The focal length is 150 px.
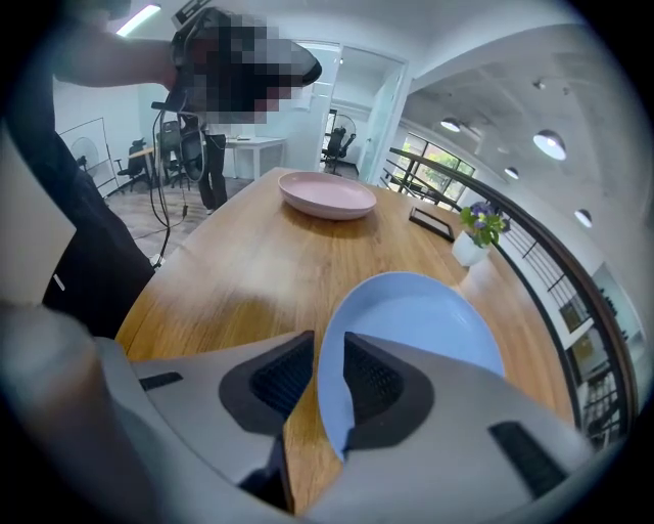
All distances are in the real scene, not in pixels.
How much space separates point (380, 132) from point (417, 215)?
2.63 metres

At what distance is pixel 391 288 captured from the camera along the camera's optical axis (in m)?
0.20

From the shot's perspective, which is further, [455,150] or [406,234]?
[455,150]

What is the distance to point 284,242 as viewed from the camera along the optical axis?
0.26 meters

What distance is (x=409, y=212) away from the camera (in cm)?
47.1

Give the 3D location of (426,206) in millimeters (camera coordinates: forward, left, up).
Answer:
(579, -414, 229)

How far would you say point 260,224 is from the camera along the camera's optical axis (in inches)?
10.94

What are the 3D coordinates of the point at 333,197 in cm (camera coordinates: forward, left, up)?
(41.6, -1.2, 17.6)

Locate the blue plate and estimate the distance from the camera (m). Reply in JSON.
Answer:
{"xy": [424, 318], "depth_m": 0.185}

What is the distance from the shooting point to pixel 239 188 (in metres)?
2.12

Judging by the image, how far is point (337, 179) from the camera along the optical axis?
45.9cm

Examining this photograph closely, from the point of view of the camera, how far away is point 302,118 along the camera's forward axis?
5.965ft

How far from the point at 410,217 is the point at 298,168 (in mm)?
2530

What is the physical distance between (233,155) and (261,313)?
3177 millimetres

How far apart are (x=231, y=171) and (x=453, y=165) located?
6561mm

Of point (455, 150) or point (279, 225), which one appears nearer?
point (279, 225)

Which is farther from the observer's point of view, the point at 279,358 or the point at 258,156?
the point at 258,156

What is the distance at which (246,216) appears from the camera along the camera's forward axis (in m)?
0.29
